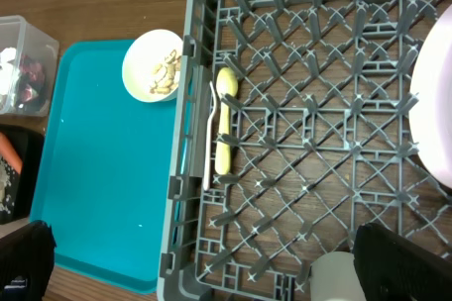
Please estimate the fingertips' distance from the pale yellow utensil @ (227, 84). Measure in inches. Reply in plain English. Answer: About 15.1 inches from the pale yellow utensil @ (227, 84).
